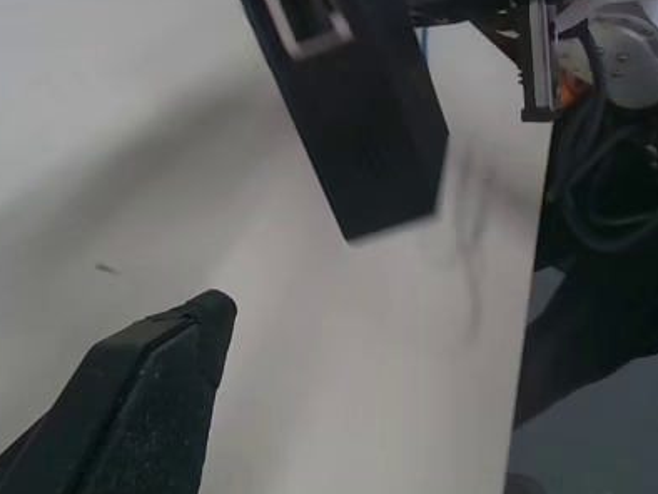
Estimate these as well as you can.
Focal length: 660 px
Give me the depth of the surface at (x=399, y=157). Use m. 0.122 m
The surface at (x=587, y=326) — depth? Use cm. 74.5 cm
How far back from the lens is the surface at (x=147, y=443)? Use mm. 73 mm
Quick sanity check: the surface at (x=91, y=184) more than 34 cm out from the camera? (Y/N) N
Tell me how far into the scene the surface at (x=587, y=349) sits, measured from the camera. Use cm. 77.7 cm
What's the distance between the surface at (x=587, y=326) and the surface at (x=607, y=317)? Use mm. 30 mm
